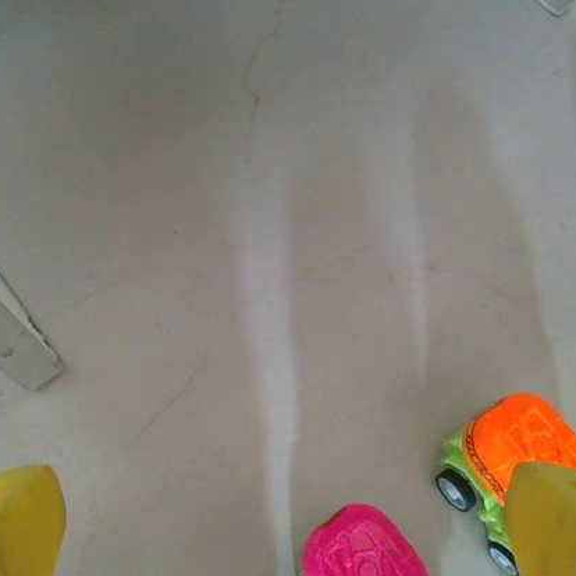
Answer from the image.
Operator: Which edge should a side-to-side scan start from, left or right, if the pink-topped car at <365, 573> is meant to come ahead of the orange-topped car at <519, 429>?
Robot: Left.
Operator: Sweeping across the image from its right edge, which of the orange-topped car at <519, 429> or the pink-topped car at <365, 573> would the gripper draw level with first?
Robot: The orange-topped car.
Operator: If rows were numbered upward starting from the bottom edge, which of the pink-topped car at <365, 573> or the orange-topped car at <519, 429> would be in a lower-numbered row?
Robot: The pink-topped car.
